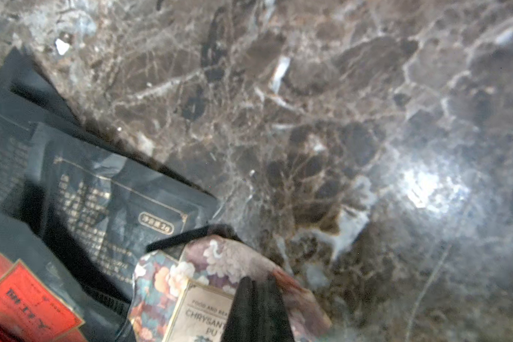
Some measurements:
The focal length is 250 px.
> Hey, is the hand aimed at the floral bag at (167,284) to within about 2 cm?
no
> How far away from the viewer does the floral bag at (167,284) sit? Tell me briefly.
9.9 cm, roughly.
